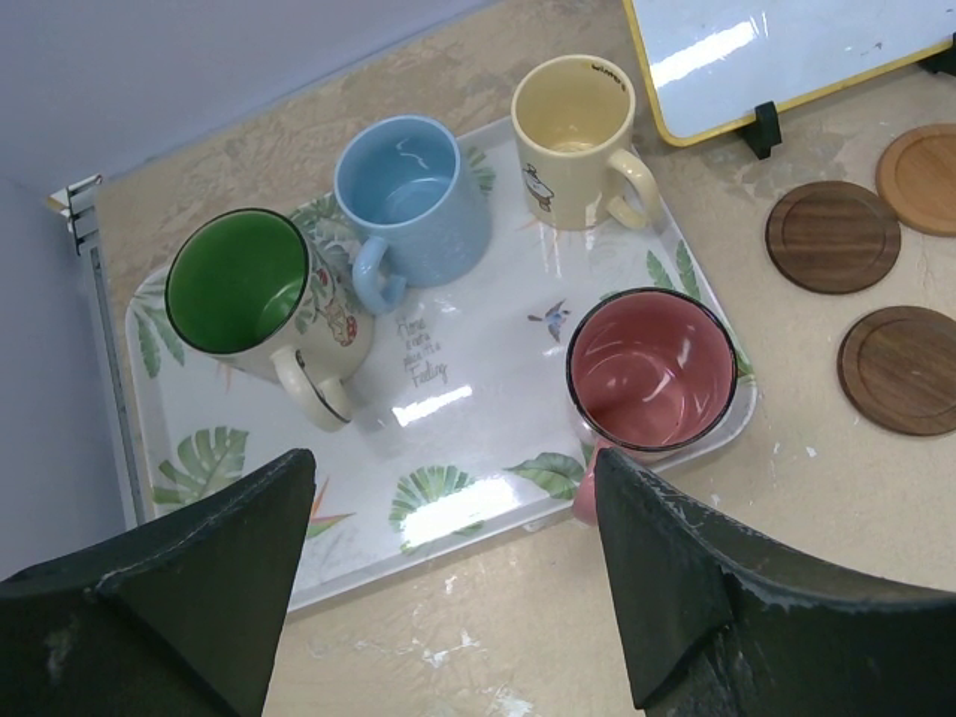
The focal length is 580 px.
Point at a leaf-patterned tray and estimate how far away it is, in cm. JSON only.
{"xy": [463, 448], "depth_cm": 42.4}
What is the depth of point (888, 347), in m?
0.391
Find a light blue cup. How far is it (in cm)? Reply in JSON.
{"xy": [407, 187], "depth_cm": 47.2}
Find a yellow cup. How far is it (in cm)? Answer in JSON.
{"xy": [572, 105], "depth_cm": 41.7}
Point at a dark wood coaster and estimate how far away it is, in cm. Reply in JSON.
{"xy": [831, 230], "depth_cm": 41.9}
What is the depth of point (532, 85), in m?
0.393
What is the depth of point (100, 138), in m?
0.551
